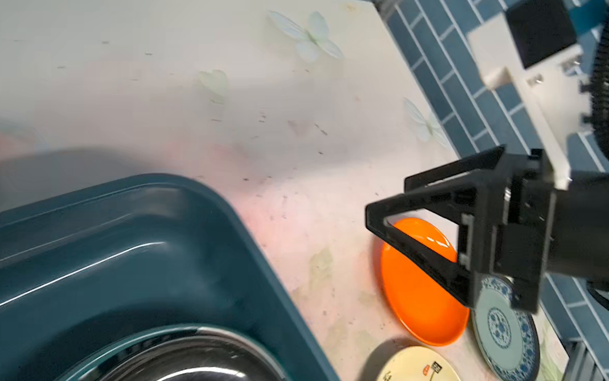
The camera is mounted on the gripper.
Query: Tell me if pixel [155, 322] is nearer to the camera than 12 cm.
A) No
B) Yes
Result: A
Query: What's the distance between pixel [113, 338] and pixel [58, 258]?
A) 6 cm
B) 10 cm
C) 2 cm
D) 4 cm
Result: A
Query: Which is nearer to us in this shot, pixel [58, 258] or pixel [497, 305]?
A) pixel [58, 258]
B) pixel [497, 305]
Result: A
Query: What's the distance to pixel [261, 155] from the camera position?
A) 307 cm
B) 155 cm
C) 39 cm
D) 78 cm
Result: C
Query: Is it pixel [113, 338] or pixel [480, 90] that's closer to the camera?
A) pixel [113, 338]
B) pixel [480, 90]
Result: A
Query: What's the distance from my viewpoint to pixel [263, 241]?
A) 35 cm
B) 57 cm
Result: A
